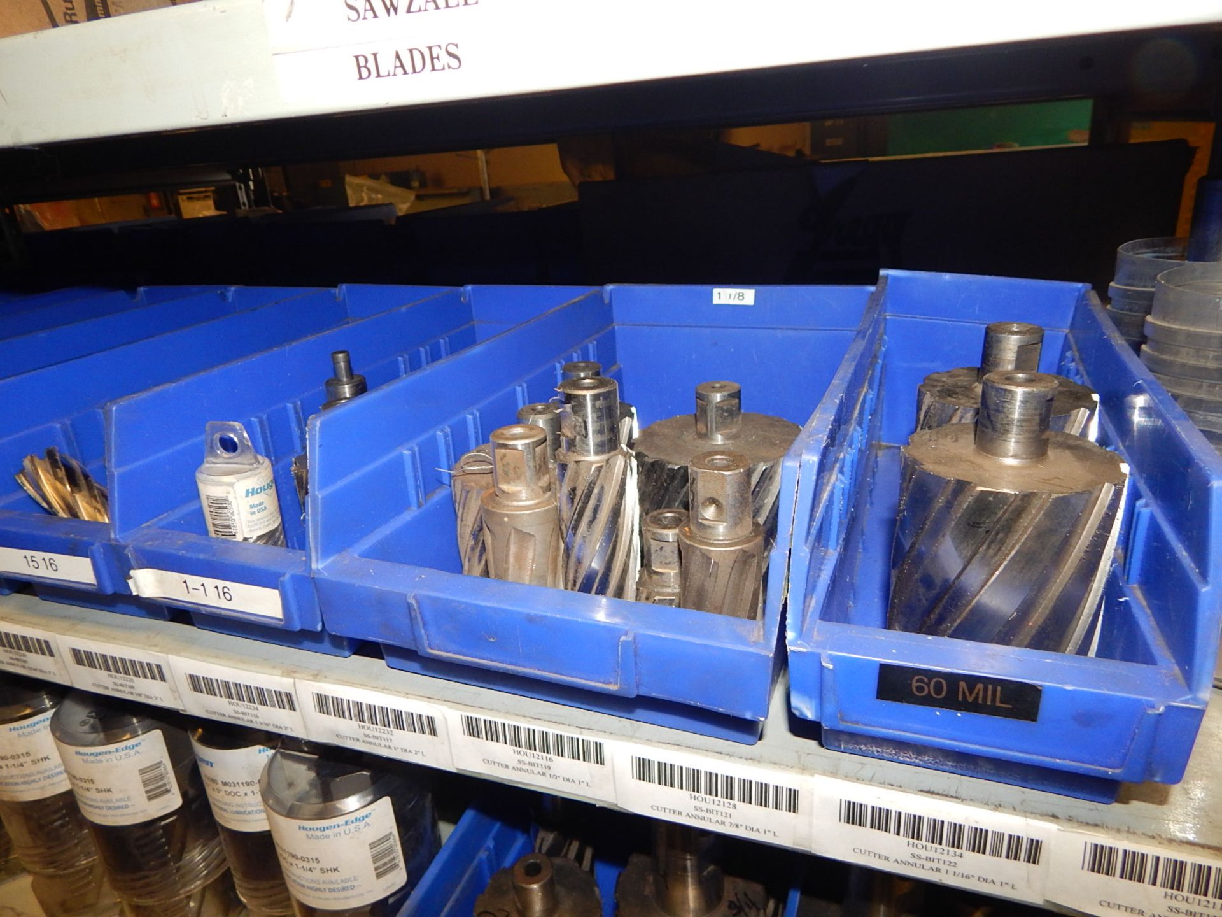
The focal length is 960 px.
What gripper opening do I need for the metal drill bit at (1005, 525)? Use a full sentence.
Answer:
Width-wise, the metal drill bit at (1005, 525) comes in at 0.057 meters.
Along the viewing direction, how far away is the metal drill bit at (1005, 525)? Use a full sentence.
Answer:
The camera is separated from the metal drill bit at (1005, 525) by 0.249 meters.
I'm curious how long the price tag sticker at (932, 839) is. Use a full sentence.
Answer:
The true length of the price tag sticker at (932, 839), not its pixel size, is 0.061 meters.
